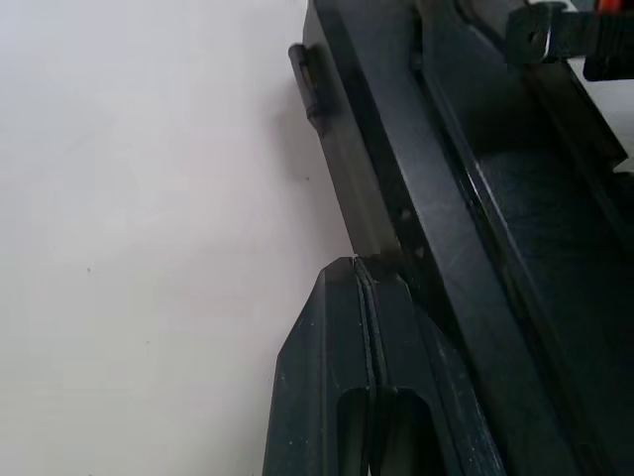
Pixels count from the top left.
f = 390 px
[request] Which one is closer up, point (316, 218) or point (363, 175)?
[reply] point (363, 175)
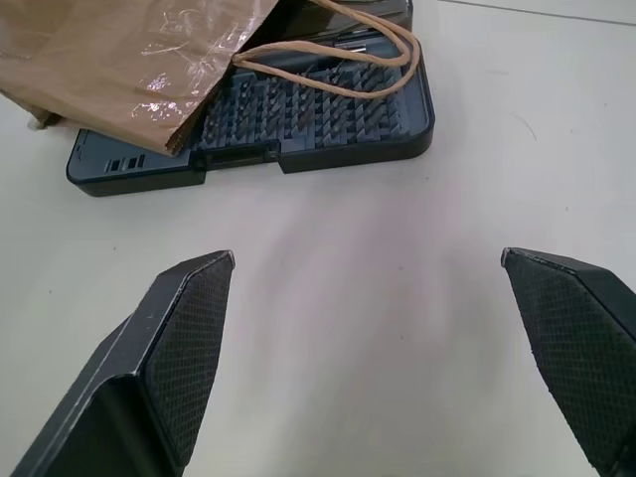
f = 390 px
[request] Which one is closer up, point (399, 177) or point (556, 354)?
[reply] point (556, 354)
